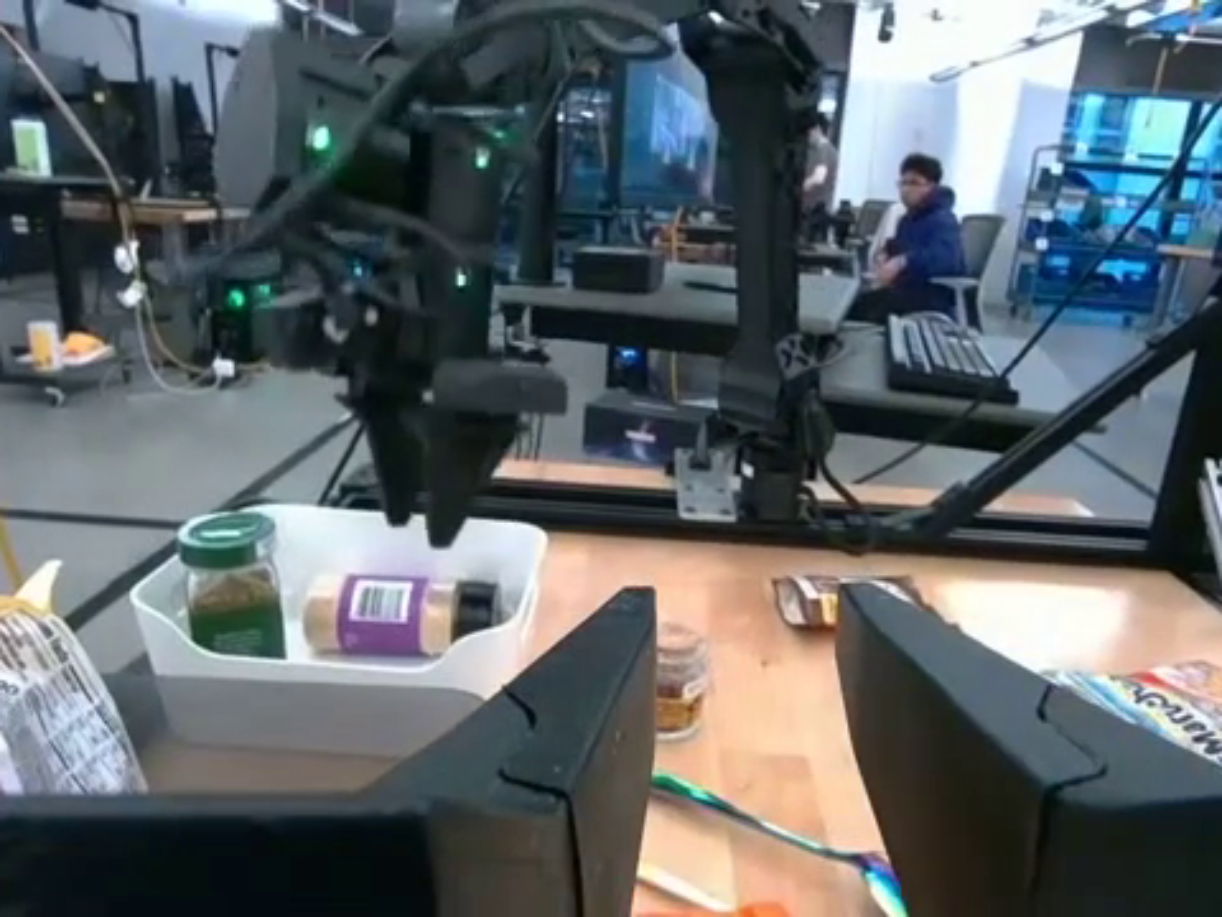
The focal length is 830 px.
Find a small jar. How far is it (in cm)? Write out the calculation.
Location: (235, 599)
Endpoints: (224, 515), (237, 652)
Apparent span = sqrt((237 - 224)^2 + (652 - 515)^2) = 138 px
Actual span ≈ 7.0 cm
Distance from the camera = focal length * actual span / apparent span = 830 * 7.0 / 138 = 42.1 cm
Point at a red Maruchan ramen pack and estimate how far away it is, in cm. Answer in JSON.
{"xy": [1185, 701], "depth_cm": 45.1}
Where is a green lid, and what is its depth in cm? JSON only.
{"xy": [225, 536], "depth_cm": 41.3}
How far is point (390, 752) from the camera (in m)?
0.416
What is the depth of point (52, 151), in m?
3.596
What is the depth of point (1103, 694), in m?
0.465
